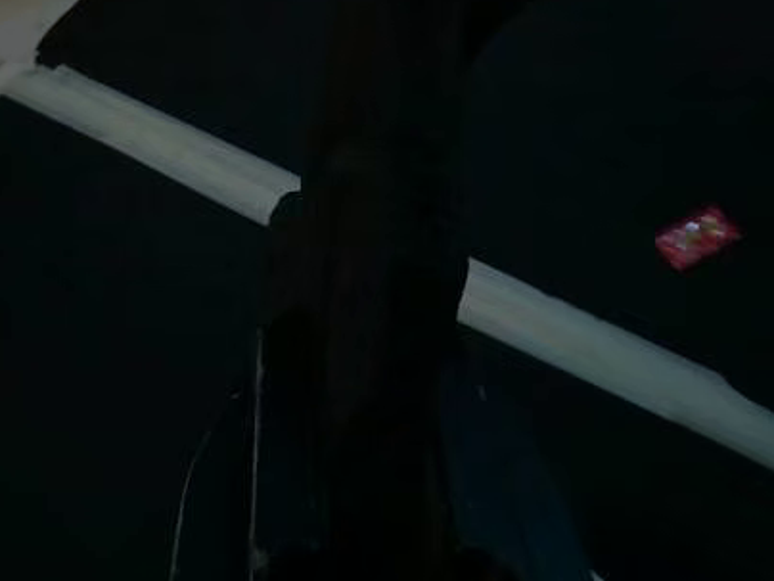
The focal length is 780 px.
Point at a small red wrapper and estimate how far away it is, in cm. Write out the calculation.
Position in the image: (698, 238)
Edges: (661, 257), (728, 220)
Span in the image = √((728 − 661)² + (257 − 220)²) = 77 px
Physical span ≈ 8.1 cm
Distance = focal length × physical span ÷ span in the image = 780 × 8.1 ÷ 77 = 82.1 cm
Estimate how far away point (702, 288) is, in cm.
76.4
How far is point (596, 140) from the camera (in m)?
0.85
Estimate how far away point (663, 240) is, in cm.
78.8
